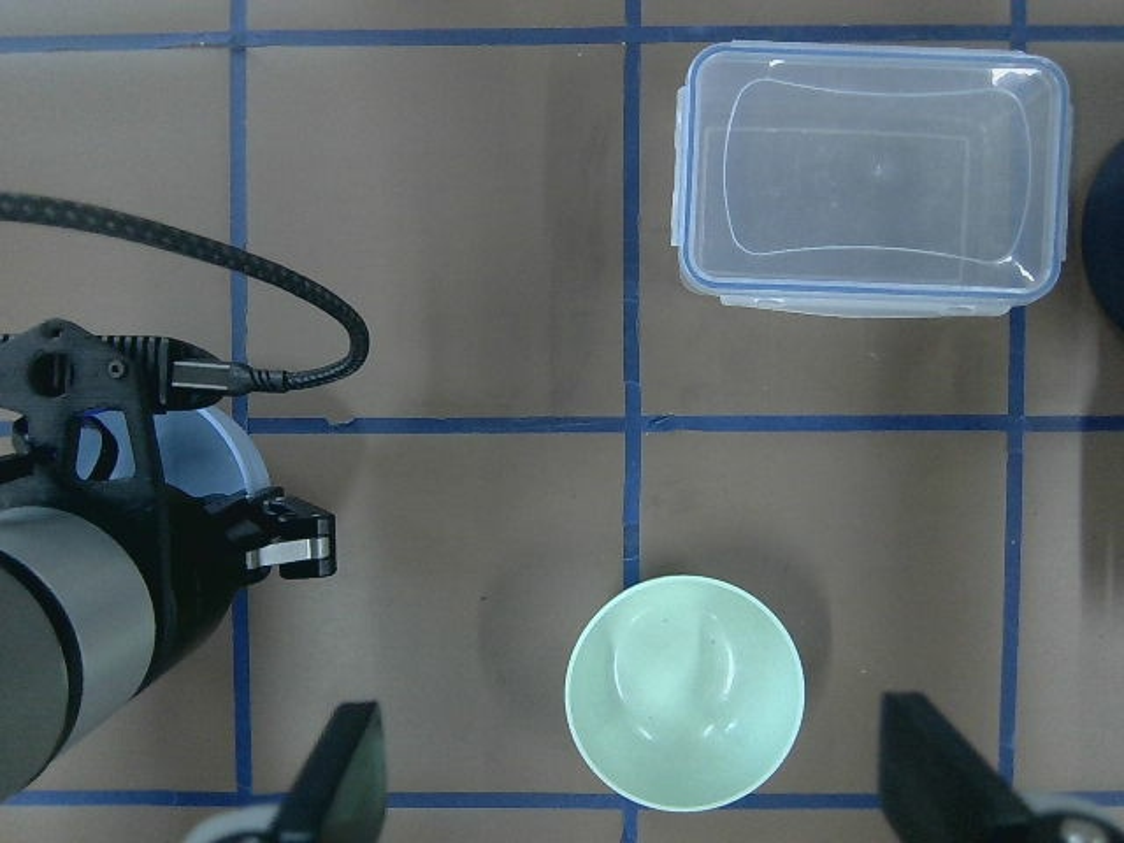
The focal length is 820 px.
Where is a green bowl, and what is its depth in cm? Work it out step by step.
Location: (685, 675)
Edge pixels: (566, 693), (803, 693)
Span in the image = 803 - 566 = 237 px
Real span ~ 13.3 cm
Distance = focal length * real span / span in the image = 820 * 13.3 / 237 = 46.0 cm
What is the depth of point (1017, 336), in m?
0.499
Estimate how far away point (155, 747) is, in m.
0.515
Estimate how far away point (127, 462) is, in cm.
29.6
